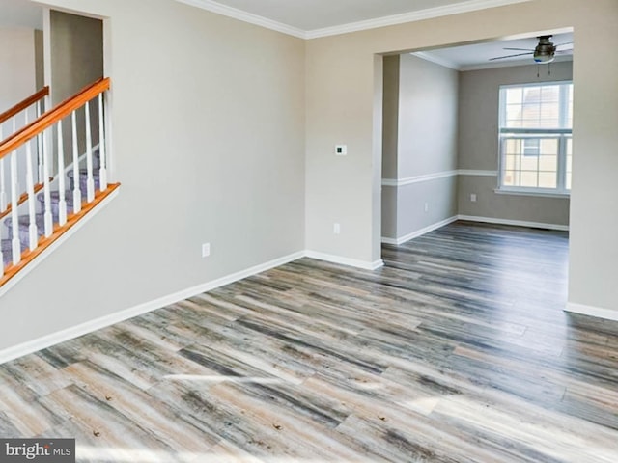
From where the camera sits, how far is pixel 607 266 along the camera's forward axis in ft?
11.8

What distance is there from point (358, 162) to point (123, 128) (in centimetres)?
245

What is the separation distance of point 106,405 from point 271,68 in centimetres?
352

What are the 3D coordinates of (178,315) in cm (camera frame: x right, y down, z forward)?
(-102, 66, 372)

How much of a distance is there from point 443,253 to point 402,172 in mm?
1203

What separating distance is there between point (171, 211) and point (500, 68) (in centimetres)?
602

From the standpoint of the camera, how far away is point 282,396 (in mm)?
2551

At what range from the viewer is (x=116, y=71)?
135 inches

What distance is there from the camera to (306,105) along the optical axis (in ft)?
17.5

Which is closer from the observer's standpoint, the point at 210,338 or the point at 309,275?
the point at 210,338

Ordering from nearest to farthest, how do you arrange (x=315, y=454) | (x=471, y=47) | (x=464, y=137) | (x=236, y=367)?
(x=315, y=454) < (x=236, y=367) < (x=471, y=47) < (x=464, y=137)

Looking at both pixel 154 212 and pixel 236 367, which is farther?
pixel 154 212

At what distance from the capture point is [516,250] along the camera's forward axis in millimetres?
5988

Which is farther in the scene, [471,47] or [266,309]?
[471,47]

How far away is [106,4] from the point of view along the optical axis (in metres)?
3.31

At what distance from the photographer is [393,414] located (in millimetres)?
2385

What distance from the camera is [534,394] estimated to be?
101 inches

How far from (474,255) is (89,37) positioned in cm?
469

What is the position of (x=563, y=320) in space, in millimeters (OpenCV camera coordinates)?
(1930, 677, 3619)

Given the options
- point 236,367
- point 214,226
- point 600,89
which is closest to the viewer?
point 236,367

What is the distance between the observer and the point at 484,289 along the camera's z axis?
440cm

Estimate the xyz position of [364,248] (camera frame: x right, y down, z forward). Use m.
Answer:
(0.60, 0.18, 5.13)

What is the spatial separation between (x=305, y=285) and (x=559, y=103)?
5.28 m
